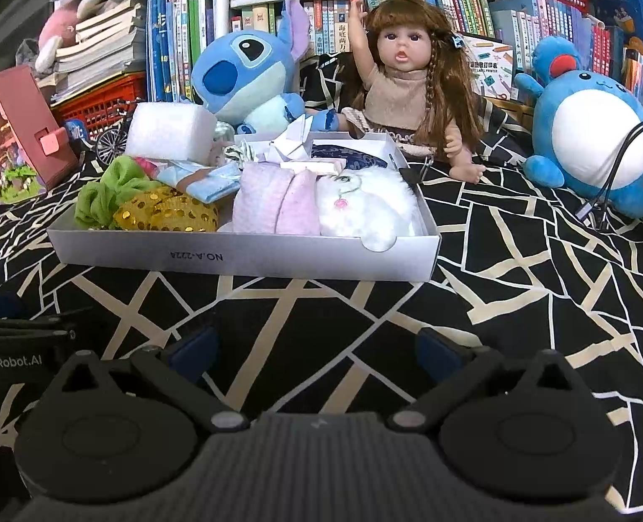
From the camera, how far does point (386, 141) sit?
0.347 m

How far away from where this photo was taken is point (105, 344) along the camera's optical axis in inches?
5.82

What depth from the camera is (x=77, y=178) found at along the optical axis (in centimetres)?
38.7

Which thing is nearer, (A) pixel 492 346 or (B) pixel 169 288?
(A) pixel 492 346

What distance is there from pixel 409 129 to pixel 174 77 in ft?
1.225

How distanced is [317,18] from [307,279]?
16.64 inches

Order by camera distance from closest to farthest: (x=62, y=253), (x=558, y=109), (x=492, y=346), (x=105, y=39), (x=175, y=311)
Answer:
(x=492, y=346) < (x=175, y=311) < (x=62, y=253) < (x=558, y=109) < (x=105, y=39)

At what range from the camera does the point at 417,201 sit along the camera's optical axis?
0.712 ft

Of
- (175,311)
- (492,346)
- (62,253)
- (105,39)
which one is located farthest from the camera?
(105,39)

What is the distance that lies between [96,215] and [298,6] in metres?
0.369

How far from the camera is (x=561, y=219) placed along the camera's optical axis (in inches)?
9.85

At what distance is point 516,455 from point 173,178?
0.798 ft

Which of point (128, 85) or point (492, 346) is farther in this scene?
point (128, 85)

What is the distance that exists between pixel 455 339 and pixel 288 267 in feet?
0.344

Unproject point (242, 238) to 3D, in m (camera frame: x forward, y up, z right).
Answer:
(0.173, 0.013, -0.045)

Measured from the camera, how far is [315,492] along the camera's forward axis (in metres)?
0.039

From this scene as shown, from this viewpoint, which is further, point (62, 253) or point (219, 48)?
point (219, 48)

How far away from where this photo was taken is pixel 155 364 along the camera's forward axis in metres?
0.074

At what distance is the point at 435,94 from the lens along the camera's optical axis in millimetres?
320

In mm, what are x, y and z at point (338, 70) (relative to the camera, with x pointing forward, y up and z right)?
(390, 273, 25)

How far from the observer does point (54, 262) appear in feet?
0.677

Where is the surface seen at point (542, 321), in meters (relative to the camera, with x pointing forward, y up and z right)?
(0.157, -0.038, 0.138)

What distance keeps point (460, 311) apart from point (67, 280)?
0.285m
